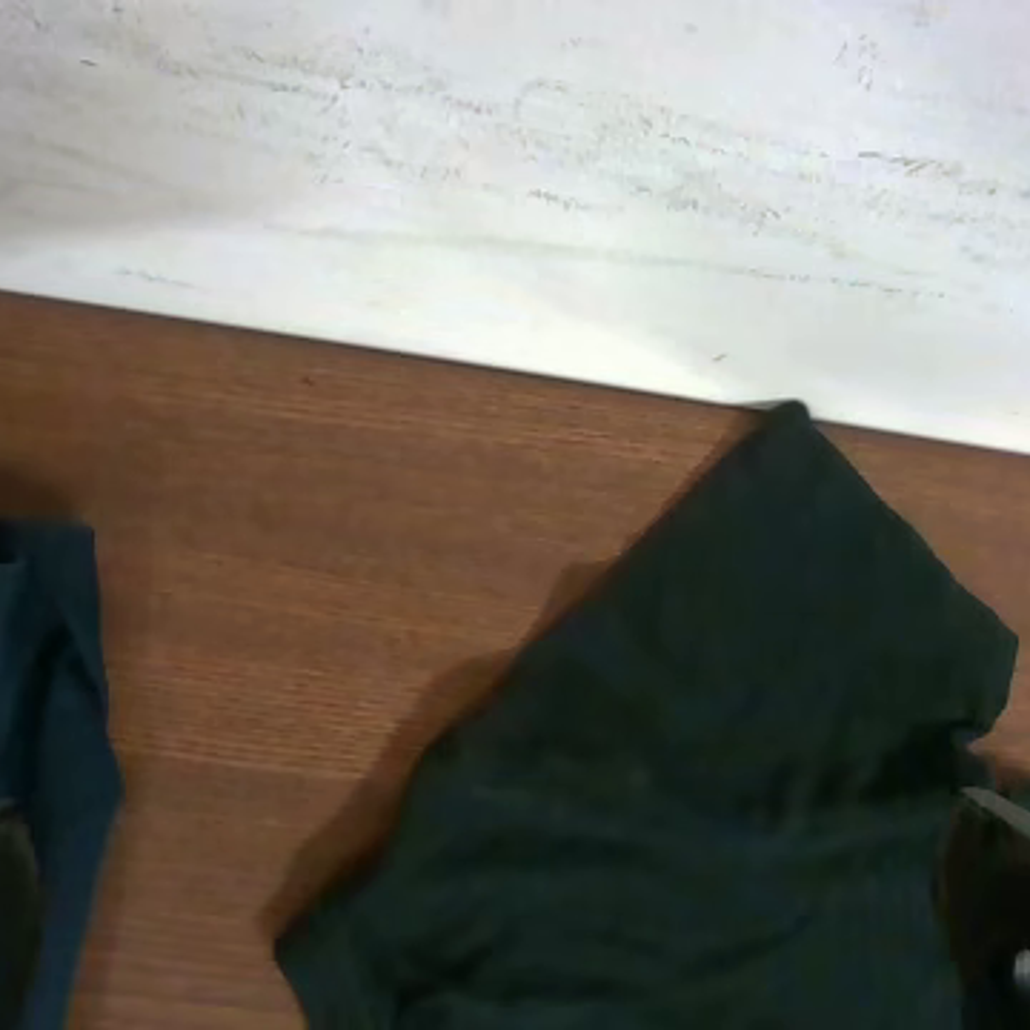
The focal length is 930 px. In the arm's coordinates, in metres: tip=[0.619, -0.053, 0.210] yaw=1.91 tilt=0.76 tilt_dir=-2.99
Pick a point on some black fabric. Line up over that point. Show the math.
Black fabric: pixel (653, 868)
Where the gripper would land: (372, 805)
Offset right in the image ~ 0.094 m
Offset up in the image ~ -0.019 m
Image right, in the arm's axes = (cos(yaw), sin(yaw)) = (cos(1.91), sin(1.91)) = (-0.333, 0.943)
Image up, in the arm's axes = (-sin(yaw), cos(yaw)) = (-0.943, -0.333)
Move = offset right * image right + offset up * image up = 0.094 * (-0.333, 0.943) + (-0.019) * (-0.943, -0.333) = (-0.013, 0.095) m
New position = tip + move = (0.619, -0.053) + (-0.013, 0.095) = (0.606, 0.042) m
Distance to move = sqrt((-0.013)**2 + 0.095**2) = 0.096 m
Lined up before the move (within 0.02 m)? 0.096 >= 0.02, so no
